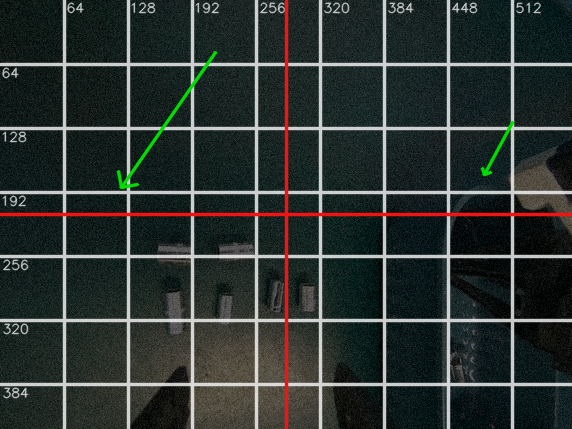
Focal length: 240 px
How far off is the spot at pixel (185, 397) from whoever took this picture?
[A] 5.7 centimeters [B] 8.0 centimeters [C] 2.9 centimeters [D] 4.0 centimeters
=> B
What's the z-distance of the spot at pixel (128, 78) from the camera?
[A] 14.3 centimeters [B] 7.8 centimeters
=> A
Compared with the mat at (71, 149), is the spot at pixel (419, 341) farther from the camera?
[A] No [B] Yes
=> B
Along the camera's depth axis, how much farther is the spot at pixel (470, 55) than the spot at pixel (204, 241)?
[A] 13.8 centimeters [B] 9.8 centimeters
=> A
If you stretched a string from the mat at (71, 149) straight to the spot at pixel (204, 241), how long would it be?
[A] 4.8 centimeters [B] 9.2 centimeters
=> B
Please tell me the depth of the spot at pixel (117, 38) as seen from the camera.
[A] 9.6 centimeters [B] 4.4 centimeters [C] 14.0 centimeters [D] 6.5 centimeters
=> C
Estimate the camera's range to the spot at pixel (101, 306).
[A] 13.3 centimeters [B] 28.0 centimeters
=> A
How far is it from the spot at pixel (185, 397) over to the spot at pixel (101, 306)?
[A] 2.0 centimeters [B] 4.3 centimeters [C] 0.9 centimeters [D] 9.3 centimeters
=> D
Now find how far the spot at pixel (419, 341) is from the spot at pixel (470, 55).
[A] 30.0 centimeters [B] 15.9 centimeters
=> A
